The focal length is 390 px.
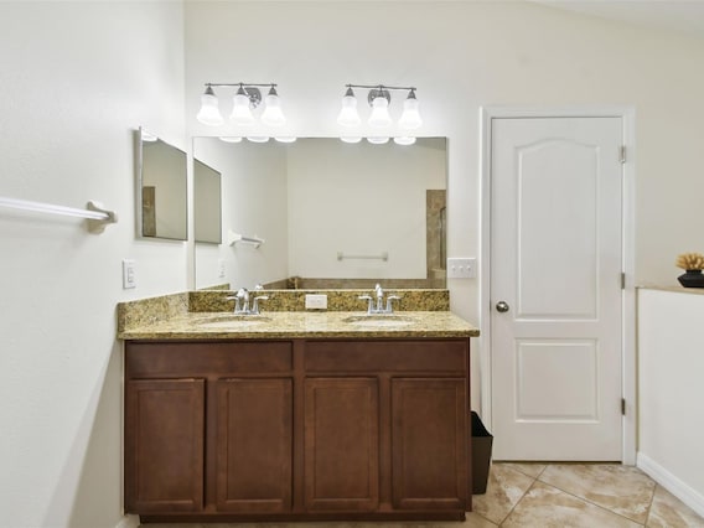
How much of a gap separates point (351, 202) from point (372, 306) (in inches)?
24.3

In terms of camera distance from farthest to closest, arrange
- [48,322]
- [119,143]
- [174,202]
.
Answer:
[174,202] → [119,143] → [48,322]

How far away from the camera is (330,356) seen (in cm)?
164

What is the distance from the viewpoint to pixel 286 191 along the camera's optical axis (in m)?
2.31

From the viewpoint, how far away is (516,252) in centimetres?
219

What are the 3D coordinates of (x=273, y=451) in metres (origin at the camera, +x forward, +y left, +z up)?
(1.63, 0.32, -0.78)

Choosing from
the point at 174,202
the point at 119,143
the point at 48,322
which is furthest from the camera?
the point at 174,202

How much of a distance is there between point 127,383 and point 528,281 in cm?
205

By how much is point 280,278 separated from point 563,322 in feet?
5.38

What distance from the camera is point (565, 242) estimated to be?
215cm

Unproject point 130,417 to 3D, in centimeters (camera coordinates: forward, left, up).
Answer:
(165, 91, -63)

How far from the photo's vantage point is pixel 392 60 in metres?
2.23

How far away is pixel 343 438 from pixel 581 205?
1774mm

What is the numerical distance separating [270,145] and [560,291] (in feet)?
6.11

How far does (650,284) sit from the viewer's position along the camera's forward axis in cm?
214

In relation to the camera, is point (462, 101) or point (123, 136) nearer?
point (123, 136)

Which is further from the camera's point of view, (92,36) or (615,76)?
(615,76)

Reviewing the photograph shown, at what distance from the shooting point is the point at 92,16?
58.5 inches

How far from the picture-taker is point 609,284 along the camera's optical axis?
7.04ft

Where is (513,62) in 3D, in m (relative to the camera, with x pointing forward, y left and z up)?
(2.19, -0.92, 1.15)

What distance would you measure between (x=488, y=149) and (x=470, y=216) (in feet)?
1.28

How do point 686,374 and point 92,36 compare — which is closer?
point 92,36

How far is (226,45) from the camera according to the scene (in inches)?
88.8
